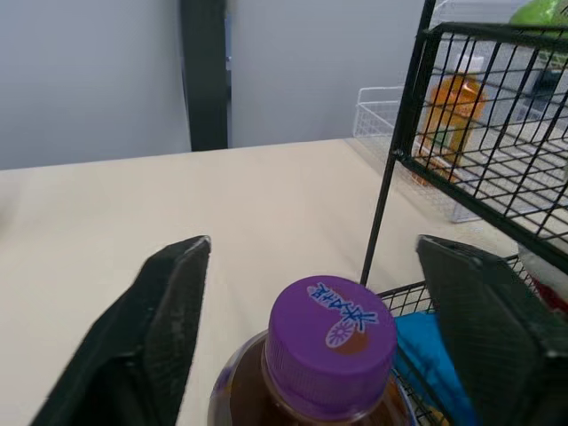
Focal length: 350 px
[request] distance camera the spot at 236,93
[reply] about 645 mm
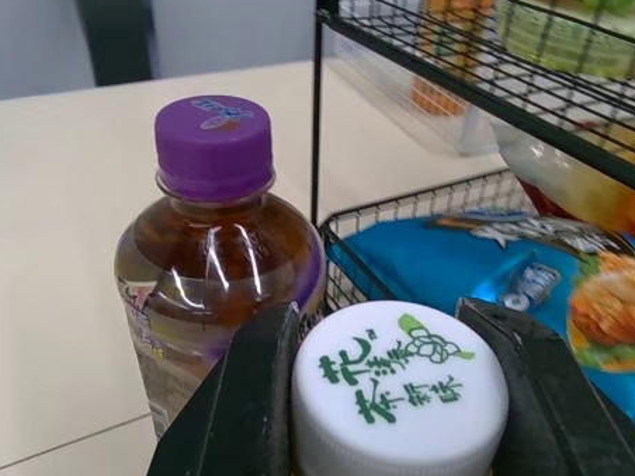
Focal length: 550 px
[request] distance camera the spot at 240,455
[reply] about 60 mm
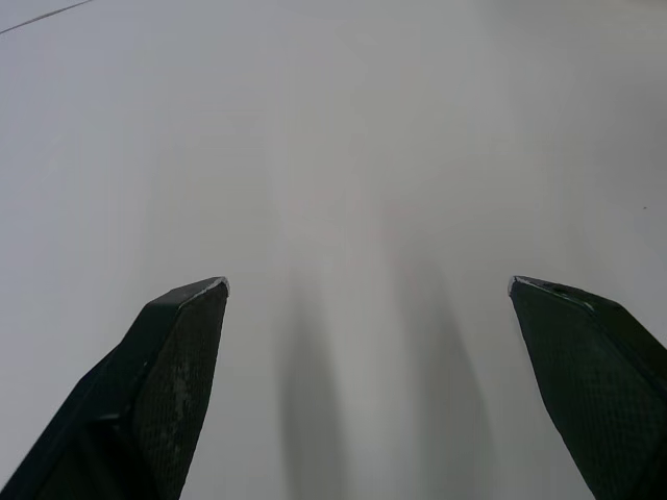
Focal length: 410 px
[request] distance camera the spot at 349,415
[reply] about 116 mm
